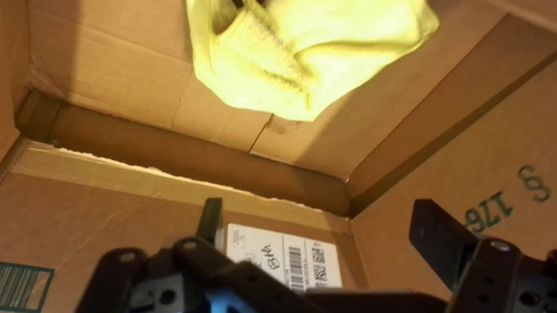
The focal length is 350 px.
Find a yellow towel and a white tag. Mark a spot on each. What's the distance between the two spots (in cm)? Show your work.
Yellow towel: pixel (289, 51), depth ≈ 33.2 cm
White tag: pixel (295, 258), depth ≈ 41.2 cm
Gap in the image plane ≈ 21.9 cm
Depth gap = 41.2 - 33.2 = 8.0 cm
Total distance = √(gap in the image plane² + depth gap²) = √(21.9² + 8.0²) = 23.3 cm
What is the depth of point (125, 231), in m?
0.352
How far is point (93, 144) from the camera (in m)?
0.411
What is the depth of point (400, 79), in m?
0.418
